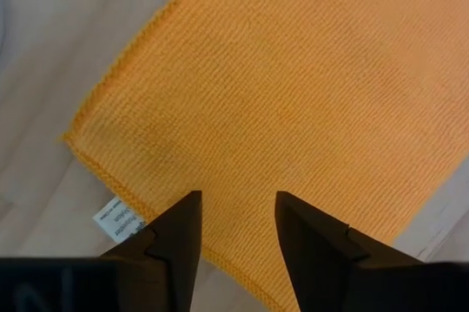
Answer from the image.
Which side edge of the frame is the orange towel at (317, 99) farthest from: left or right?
Left
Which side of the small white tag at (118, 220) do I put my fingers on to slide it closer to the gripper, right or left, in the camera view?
Left
